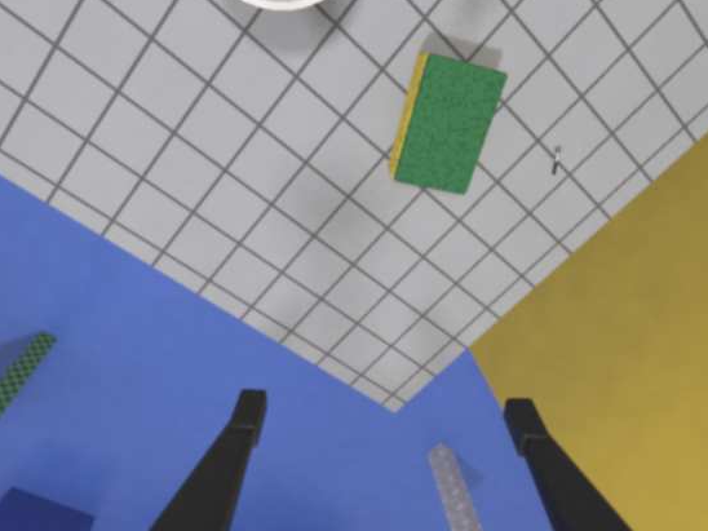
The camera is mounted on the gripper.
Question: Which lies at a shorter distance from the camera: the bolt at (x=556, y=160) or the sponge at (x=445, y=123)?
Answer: It's the sponge.

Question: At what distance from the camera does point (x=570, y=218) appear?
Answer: Roughly 402 millimeters.

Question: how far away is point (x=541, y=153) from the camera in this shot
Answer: Looks like 371 millimeters.

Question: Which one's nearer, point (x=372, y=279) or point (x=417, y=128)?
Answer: Point (x=417, y=128) is the nearer one.

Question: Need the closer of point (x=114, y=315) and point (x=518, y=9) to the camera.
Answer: point (x=518, y=9)

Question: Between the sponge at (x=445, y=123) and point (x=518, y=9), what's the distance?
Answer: About 96 millimeters, straight-line.

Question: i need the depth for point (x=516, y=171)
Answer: Approximately 375 millimeters.

